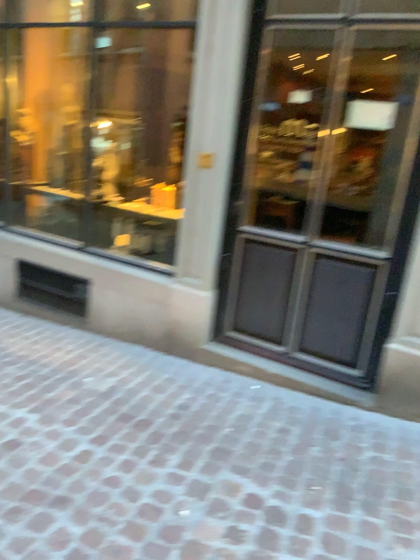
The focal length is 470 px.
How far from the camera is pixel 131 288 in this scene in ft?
10.2

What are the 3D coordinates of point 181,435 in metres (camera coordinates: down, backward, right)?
(0.74, -2.15, -0.13)

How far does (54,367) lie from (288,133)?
1.91m

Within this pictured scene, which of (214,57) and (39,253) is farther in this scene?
(39,253)

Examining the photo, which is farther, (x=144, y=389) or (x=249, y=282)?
(x=249, y=282)

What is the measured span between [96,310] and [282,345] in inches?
52.9

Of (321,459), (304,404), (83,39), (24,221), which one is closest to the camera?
(321,459)

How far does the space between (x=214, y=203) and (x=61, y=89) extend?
256 centimetres

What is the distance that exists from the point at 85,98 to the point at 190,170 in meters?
2.23

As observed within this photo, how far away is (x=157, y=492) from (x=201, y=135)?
72.9 inches

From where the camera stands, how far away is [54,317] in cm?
344

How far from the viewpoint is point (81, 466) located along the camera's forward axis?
190 centimetres

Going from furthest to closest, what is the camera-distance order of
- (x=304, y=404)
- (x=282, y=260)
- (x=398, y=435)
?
(x=282, y=260), (x=304, y=404), (x=398, y=435)

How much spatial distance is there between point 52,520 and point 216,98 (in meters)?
2.15

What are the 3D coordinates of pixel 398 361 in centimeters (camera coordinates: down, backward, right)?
(44, -235, 95)

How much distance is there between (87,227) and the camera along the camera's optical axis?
3.50 m

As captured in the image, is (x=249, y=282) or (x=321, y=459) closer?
(x=321, y=459)

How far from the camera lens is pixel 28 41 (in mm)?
4164

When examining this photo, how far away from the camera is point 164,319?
3.01 m

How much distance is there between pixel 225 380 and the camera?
2.72 meters

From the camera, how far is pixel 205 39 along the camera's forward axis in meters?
2.54

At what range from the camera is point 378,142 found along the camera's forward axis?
2354mm

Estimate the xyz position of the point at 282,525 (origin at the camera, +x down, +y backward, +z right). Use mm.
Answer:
(888, -1649, 258)
